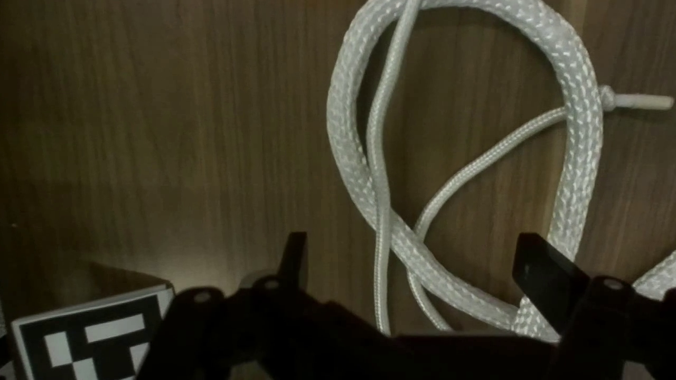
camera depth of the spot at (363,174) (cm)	18.4
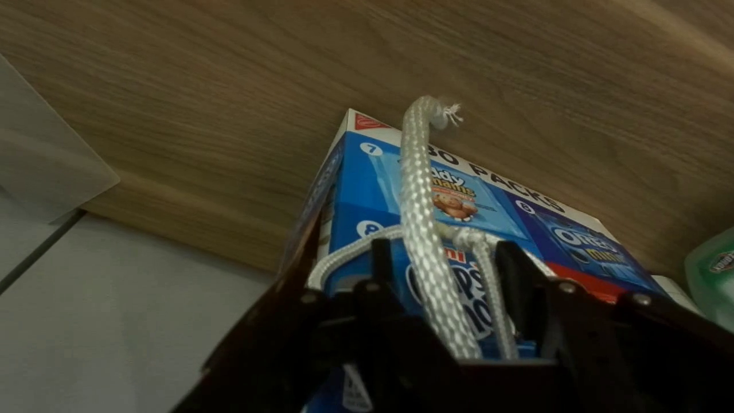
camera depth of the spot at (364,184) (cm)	22.9
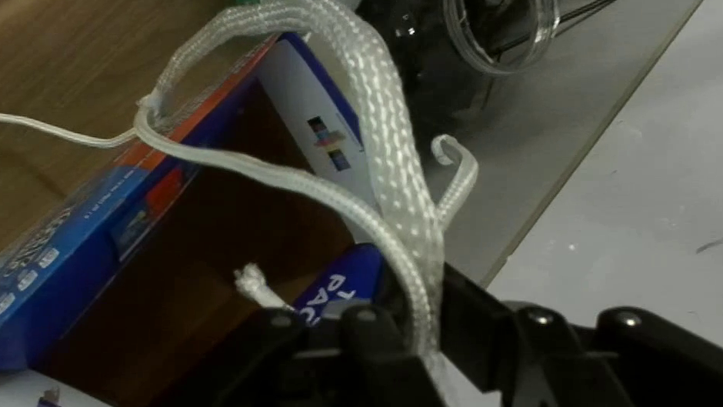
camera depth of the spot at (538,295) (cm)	38.1
